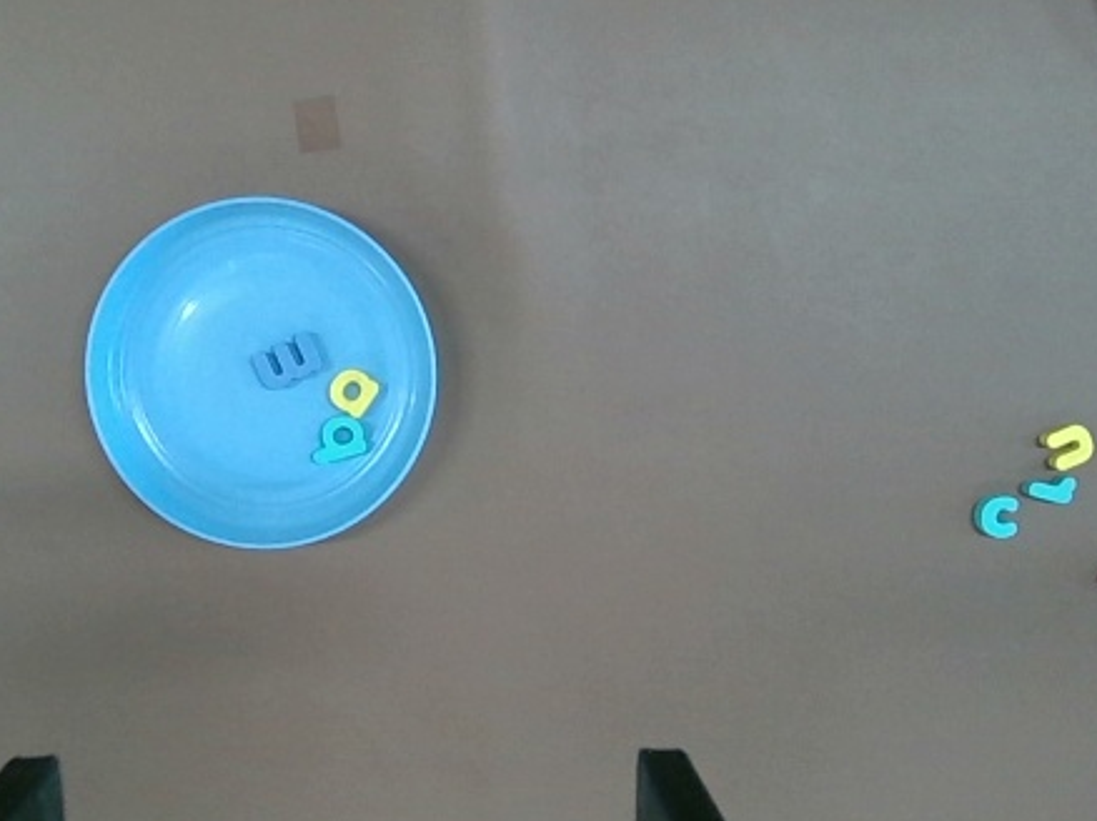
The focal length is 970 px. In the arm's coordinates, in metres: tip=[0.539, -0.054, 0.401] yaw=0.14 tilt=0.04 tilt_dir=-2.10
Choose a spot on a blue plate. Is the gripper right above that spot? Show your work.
Blue plate: pixel (226, 324)
Going straight down, the gripper lands at: (416, 430)
Offset right in the picture ≈ -0.109 m
Offset up in the picture ≈ 0.062 m
Picture right, in the arm's axes = (cos(yaw), sin(yaw)) = (cos(0.14), sin(0.14)) = (0.990, 0.140)
Picture up, in the arm's axes = (-sin(yaw), cos(yaw)) = (-0.140, 0.990)
Move = offset right * picture right + offset up * picture up = -0.109 * (0.990, 0.140) + 0.062 * (-0.140, 0.990) = (-0.117, 0.046) m
Goal = tip + move = (0.539, -0.054) + (-0.117, 0.046) = (0.422, -0.008) m
Length of the move = sqrt((-0.117)^2 + 0.046^2) = 0.126 m
Lined up (within 0.02 m)? 0.126 >= 0.02, so no
